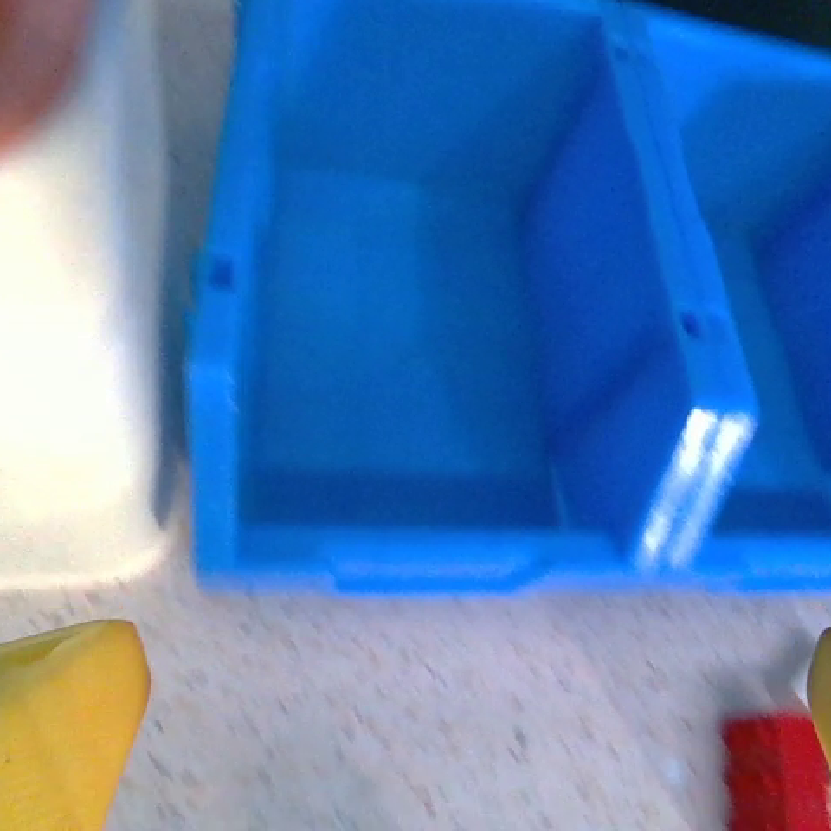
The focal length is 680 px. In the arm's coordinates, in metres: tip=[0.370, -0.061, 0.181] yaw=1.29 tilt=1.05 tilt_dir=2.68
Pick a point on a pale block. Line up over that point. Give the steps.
Pale block: at (33, 347)
Going straight down, the gripper lands at: (338, 756)
Gap right in the picture ≈ -0.076 m
Gap up in the picture ≈ 0.051 m
Picture right, in the arm's axes = (cos(yaw), sin(yaw)) = (cos(1.29), sin(1.29)) = (0.277, 0.961)
Picture up, in the arm's axes = (-sin(yaw), cos(yaw)) = (-0.961, 0.277)
Move = gap right * picture right + gap up * picture up = -0.076 * (0.277, 0.961) + 0.051 * (-0.961, 0.277) = (-0.070, -0.059) m
Goal = tip + move = (0.370, -0.061) + (-0.070, -0.059) = (0.300, -0.120) m
Distance to move = sqrt((-0.070)^2 + (-0.059)^2) = 0.092 m
Lined up before moving (within 0.02 m)? 0.092 >= 0.02, so no
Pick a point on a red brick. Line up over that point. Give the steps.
Red brick: at (773, 781)
Going straight down, the gripper lands at: (338, 756)
Gap right in the picture ≈ 0.154 m
Gap up in the picture ≈ -0.006 m
Picture right, in the arm's axes = (cos(yaw), sin(yaw)) = (cos(1.29), sin(1.29)) = (0.277, 0.961)
Picture up, in the arm's axes = (-sin(yaw), cos(yaw)) = (-0.961, 0.277)
Move = gap right * picture right + gap up * picture up = 0.154 * (0.277, 0.961) + (-0.006) * (-0.961, 0.277) = (0.048, 0.146) m
Goal = tip + move = (0.370, -0.061) + (0.048, 0.146) = (0.418, 0.085) m
Distance to move = sqrt(0.048^2 + 0.146^2) = 0.154 m
Lined up before moving (within 0.02 m)? 0.154 >= 0.02, so no
